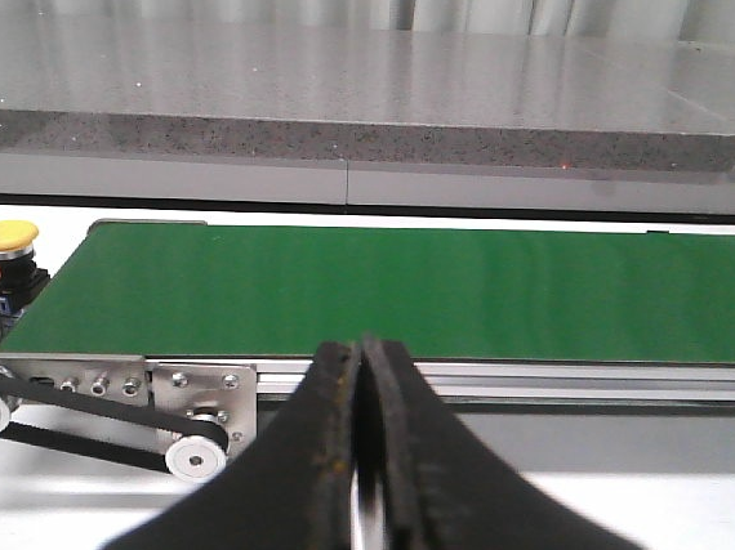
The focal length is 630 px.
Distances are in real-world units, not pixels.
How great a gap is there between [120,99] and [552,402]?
49.4 centimetres

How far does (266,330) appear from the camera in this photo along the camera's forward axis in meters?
0.331

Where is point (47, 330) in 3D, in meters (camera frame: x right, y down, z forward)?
(-0.163, 0.028, 0.324)

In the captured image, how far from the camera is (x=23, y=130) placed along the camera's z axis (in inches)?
22.84

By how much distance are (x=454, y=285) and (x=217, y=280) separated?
141 millimetres

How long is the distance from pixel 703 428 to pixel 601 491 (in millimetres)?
88

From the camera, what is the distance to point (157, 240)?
0.415 m

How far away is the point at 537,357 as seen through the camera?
0.318m

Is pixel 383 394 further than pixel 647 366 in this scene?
No

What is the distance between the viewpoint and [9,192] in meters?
0.624

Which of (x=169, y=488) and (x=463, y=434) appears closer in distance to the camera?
(x=463, y=434)

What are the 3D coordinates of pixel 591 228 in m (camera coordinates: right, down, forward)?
(0.219, -0.046, 0.624)

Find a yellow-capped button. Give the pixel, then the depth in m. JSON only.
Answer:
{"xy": [5, 235], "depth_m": 0.414}

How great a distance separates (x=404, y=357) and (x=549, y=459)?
273mm

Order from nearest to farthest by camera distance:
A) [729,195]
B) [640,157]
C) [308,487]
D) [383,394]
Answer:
[308,487] → [383,394] → [640,157] → [729,195]

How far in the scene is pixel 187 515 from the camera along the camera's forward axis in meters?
0.065

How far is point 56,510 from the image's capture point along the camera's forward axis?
31.3cm

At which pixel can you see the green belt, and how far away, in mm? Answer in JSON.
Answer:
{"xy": [399, 291], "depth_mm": 370}

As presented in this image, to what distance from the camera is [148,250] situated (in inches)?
15.85
